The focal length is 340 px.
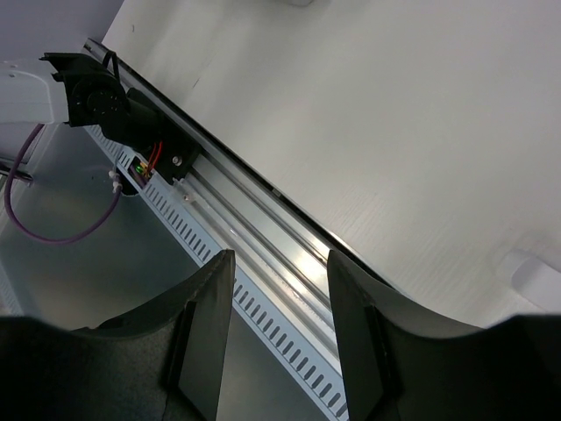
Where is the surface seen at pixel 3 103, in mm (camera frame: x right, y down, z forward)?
(-278, -110, 336)

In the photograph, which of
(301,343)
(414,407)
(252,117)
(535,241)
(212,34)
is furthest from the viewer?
(212,34)

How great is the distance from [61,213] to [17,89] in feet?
1.047

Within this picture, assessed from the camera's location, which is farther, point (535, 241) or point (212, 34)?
point (212, 34)

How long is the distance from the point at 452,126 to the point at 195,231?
12.57 inches

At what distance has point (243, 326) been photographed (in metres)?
0.391

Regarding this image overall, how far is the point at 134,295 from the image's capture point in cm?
48.3

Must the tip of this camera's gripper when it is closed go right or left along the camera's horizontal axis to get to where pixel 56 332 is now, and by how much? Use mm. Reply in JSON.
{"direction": "left", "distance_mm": 25}

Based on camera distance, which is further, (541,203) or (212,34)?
(212,34)

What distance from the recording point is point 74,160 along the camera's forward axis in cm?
60.8

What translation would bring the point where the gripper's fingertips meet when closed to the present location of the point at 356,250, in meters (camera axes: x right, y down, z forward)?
(0.074, 0.017, 0.195)

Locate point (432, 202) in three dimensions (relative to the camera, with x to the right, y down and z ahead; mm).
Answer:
(137, -11, 316)

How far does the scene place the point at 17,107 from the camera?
1.133ft

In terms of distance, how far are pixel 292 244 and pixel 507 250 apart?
0.657ft

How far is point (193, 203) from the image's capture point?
45.6 centimetres

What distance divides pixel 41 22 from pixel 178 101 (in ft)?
1.078

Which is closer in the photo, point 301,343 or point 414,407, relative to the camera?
point 414,407

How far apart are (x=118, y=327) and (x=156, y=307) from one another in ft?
0.055

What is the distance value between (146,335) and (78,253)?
1.949ft

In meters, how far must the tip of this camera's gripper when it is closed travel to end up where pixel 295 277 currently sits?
0.226

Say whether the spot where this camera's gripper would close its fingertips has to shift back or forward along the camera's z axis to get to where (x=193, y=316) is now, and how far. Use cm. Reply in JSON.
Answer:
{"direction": "back", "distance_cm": 6.6}

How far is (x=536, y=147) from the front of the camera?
0.284 metres

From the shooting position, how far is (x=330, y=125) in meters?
0.379

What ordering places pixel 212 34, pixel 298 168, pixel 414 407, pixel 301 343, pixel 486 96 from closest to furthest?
1. pixel 414 407
2. pixel 486 96
3. pixel 301 343
4. pixel 298 168
5. pixel 212 34

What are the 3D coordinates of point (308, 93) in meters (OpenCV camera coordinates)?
(0.028, -0.141, 0.399)

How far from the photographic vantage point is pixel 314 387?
1.121ft

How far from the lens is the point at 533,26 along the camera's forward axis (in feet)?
0.980
